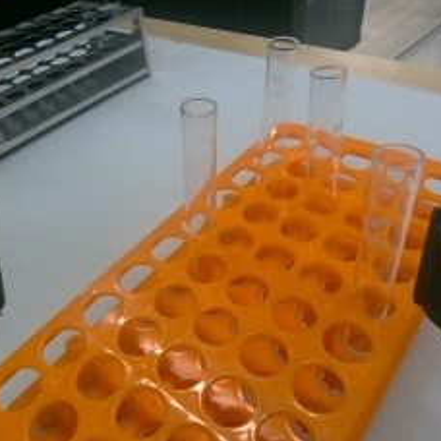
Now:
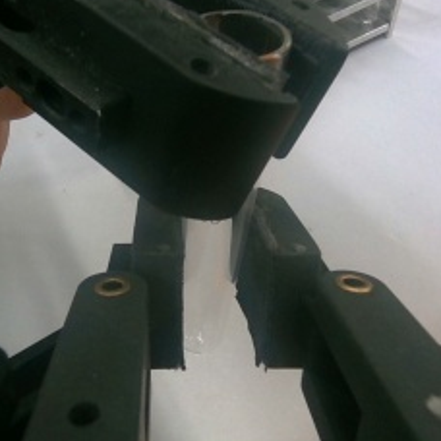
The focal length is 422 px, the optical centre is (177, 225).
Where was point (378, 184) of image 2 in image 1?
[135, 166]
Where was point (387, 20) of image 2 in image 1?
[145, 65]
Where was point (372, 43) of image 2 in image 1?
[139, 81]
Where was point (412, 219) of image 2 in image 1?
[157, 181]
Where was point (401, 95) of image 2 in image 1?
[156, 110]
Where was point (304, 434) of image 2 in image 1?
hidden
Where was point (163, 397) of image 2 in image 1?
out of view
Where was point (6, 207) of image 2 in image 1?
out of view
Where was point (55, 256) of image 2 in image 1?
out of view
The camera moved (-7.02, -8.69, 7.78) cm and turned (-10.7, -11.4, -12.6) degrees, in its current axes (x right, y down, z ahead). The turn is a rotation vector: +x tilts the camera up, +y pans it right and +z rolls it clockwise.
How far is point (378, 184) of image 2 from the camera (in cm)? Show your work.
Match in image 1: (135, 166)
Lens distortion: small
With the camera's turn undone = (135, 166) rotated by (10.7, 11.4, 12.6) degrees = (242, 84)
Disparity in x = 242 - 378 = -136 px
Pixels from centre = 242 - 177 = 65 px
Depth = (focal length * move right - pixels from centre * move ahead) / disparity = (422 * (-7.02) - 65 * 7.78) / (-136) = (-2962.44 - 505.7) / (-136) = -3468.14 / (-136) = 25.5 cm
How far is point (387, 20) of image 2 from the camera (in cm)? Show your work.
Match in image 1: (145, 65)
Lens distortion: small
With the camera's turn undone = (145, 65) rotated by (10.7, 11.4, 12.6) degrees = (279, -30)
Disparity in x = 279 - 387 = -108 px
Pixels from centre = 279 - 177 = 102 px
Depth = (focal length * move right - pixels from centre * move ahead) / disparity = (422 * (-7.02) - 102 * 7.78) / (-108) = (-2962.44 - 793.56) / (-108) = -3756 / (-108) = 34.8 cm
